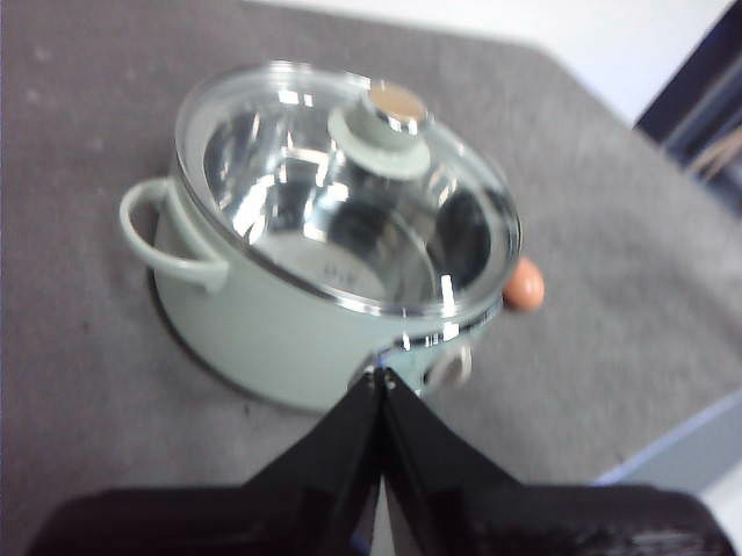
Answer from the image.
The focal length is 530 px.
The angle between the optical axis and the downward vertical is 46 deg.
